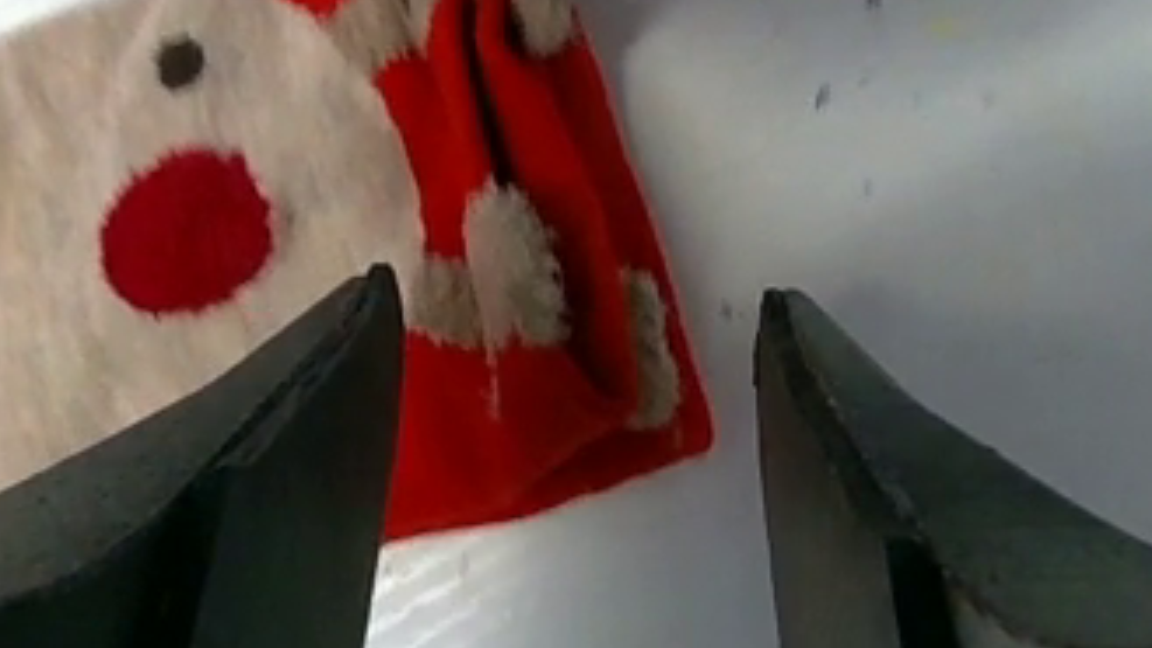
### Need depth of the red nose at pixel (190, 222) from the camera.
189 mm

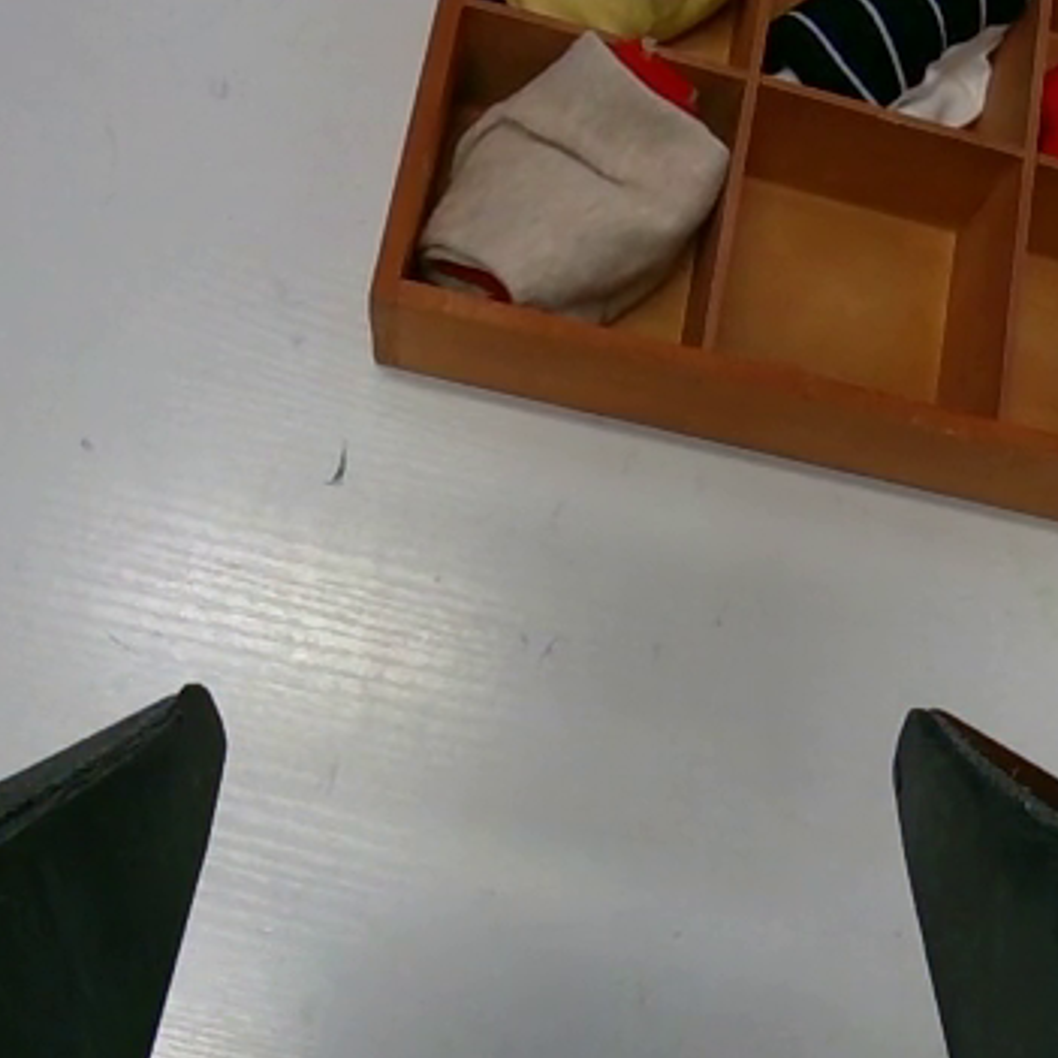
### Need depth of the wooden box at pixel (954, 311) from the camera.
368 mm

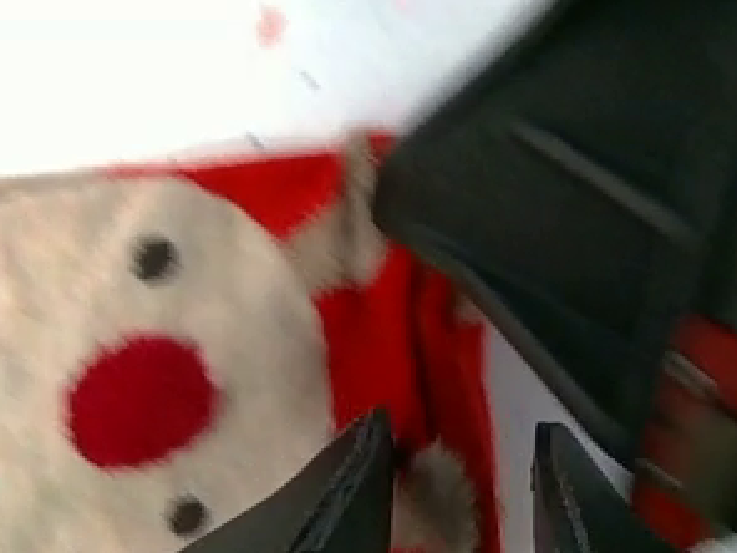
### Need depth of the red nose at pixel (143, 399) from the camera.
159 mm

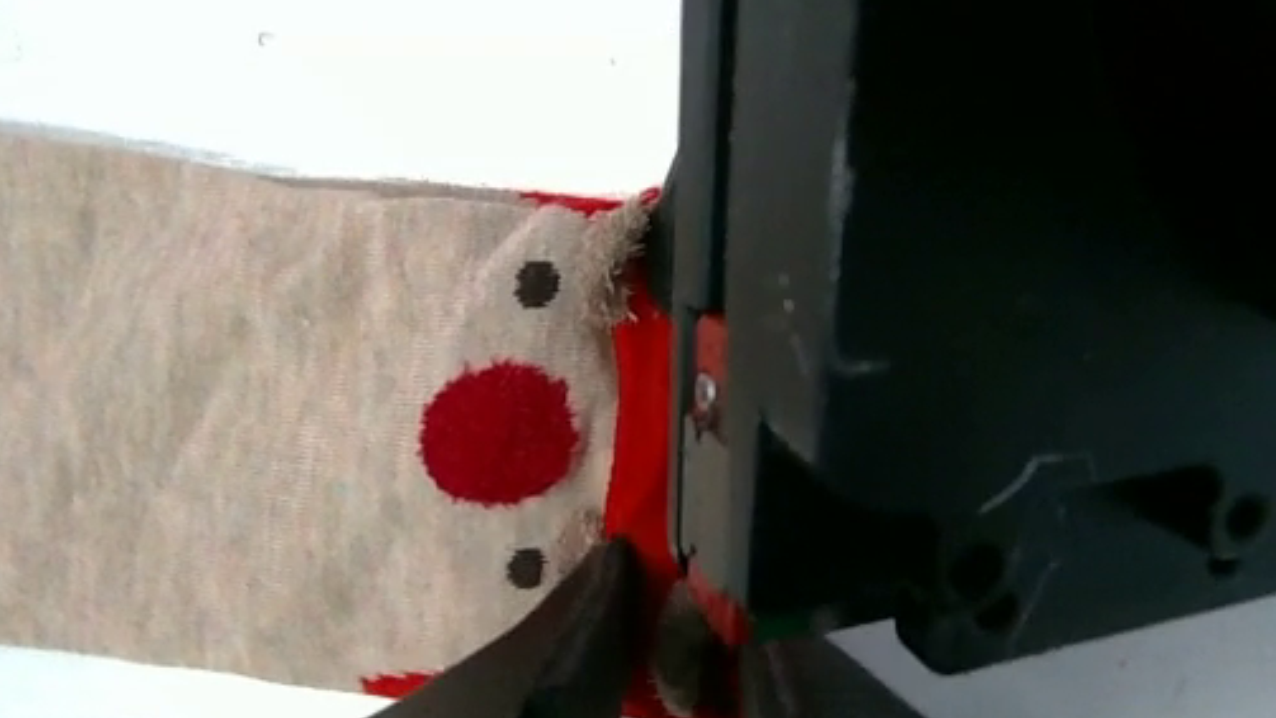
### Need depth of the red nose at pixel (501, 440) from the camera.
150 mm

